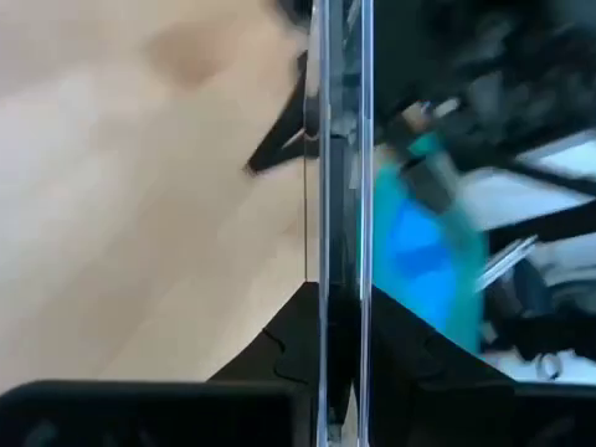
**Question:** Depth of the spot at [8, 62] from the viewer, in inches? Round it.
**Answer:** 8in

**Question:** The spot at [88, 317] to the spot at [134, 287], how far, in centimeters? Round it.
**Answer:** 3cm

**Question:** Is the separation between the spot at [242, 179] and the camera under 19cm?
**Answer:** No

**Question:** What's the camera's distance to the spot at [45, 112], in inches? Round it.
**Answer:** 9in

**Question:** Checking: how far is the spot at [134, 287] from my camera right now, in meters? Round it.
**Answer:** 0.24m

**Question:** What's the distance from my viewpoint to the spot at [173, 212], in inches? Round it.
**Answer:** 11in

